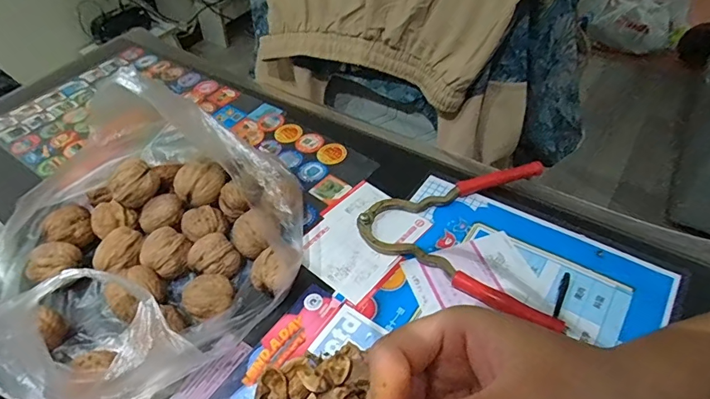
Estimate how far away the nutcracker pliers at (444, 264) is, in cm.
37.3
